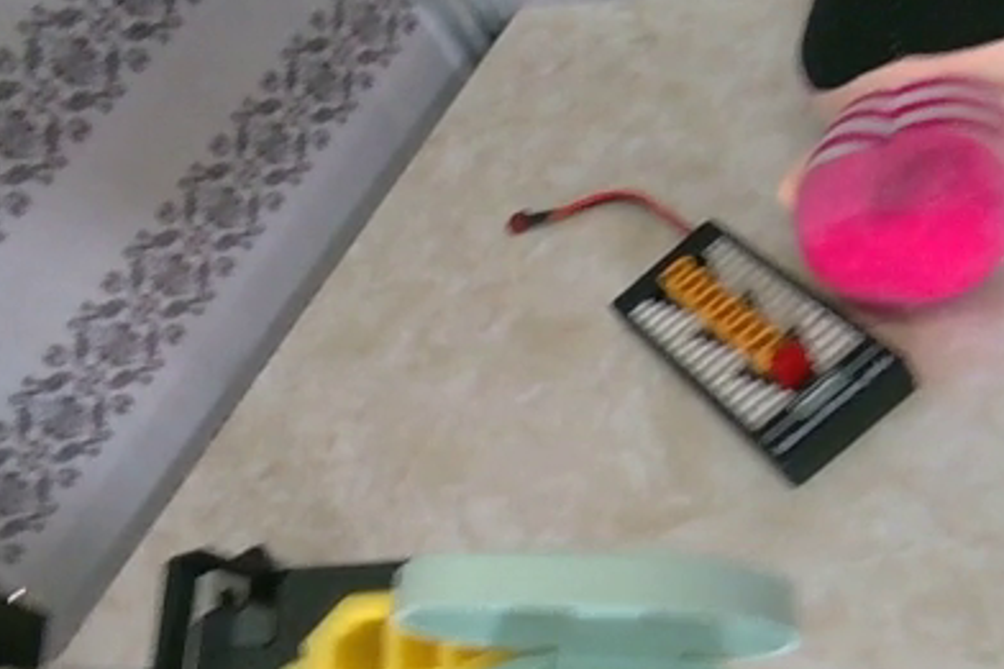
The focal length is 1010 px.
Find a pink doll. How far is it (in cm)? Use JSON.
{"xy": [946, 16], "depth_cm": 41.2}
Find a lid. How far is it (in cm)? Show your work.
Location: (526, 601)
Opposite edges: (396, 596), (792, 609)
Size in pixels = sqrt((792 - 396)^2 + (609 - 596)^2) = 396 px
True size: about 5.5 cm
Distance from the camera = focal length * true size / size in pixels = 1010 * 5.5 / 396 = 14.0 cm
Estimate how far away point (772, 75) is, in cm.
56.4
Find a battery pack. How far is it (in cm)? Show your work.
Location: (782, 362)
Opposite edges: (710, 401), (814, 295)
Size in pixels = sqrt((814 - 710)^2 + (401 - 295)^2) = 148 px
True size: about 6.6 cm
Distance from the camera = focal length * true size / size in pixels = 1010 * 6.6 / 148 = 45.0 cm
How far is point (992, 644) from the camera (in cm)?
34.1
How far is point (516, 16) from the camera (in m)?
0.766
